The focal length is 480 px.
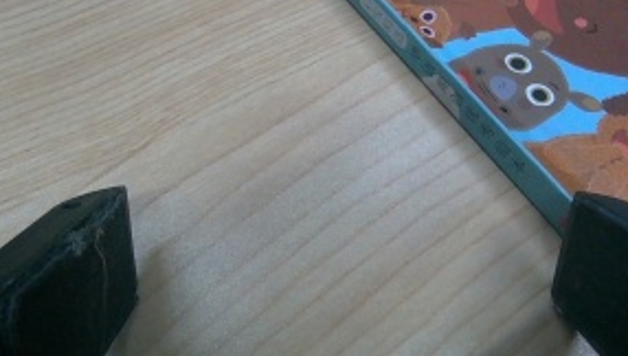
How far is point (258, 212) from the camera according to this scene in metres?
0.11

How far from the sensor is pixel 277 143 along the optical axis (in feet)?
0.38

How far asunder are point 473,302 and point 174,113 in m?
0.08

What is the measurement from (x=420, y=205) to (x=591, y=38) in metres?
0.06

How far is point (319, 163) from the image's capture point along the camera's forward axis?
0.11m

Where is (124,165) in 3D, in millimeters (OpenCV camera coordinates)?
(-45, -3, 111)

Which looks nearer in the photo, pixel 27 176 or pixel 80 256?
pixel 80 256

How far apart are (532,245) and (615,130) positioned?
32 mm

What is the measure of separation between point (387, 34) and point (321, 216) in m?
0.06

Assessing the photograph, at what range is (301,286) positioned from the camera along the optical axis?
0.10 meters

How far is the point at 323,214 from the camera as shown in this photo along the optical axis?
10.7cm

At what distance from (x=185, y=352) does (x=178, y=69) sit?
72 millimetres

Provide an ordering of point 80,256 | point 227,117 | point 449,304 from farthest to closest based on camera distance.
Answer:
point 227,117, point 449,304, point 80,256

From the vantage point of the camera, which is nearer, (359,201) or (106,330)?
(106,330)

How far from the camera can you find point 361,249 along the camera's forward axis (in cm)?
10.3

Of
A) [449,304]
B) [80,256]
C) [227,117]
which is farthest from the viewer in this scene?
[227,117]

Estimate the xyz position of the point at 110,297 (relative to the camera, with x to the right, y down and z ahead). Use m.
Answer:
(-0.035, 0.020, 0.079)

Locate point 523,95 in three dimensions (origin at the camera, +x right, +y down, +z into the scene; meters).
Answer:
(0.048, -0.019, 0.111)

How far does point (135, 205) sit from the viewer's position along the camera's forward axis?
0.11m

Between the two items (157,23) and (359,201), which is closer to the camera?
(359,201)

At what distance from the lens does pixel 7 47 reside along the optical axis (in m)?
0.13

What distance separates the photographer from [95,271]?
0.07 m

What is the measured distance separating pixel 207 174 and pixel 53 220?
41mm
